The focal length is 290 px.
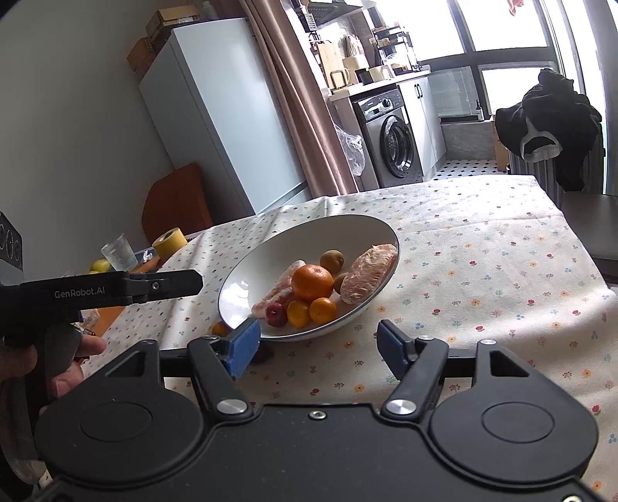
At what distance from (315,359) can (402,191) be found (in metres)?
0.340

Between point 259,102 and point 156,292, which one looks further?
point 259,102

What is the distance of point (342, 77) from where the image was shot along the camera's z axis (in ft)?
5.126

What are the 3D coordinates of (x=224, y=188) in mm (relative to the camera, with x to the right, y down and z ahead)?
(-387, -279, 1147)

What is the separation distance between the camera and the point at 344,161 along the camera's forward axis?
1.366m

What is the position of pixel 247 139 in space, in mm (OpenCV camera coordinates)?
(-280, -464, 1075)

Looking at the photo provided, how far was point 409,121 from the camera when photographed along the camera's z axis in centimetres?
193.1

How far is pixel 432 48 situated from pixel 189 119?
7.765ft

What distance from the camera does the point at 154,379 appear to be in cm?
6.3

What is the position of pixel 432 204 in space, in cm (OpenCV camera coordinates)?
(17.3, -7.6, 40.4)

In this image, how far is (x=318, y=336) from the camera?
24.1 cm

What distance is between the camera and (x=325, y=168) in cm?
129.6

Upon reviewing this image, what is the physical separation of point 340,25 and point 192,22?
74.78 inches

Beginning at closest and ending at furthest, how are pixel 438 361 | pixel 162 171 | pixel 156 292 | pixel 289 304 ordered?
pixel 438 361 < pixel 156 292 < pixel 289 304 < pixel 162 171

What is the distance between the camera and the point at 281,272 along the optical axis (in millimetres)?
371

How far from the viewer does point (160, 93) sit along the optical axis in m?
1.025

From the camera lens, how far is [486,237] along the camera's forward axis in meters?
0.288

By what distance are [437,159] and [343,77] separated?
1243 millimetres

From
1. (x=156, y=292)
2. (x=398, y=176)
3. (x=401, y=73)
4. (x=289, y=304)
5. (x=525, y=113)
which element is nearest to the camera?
(x=156, y=292)

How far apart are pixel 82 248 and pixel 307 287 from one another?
1349 millimetres

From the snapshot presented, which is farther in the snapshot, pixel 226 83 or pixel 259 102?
pixel 259 102

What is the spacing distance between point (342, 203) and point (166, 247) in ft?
1.348

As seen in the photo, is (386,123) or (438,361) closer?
(438,361)
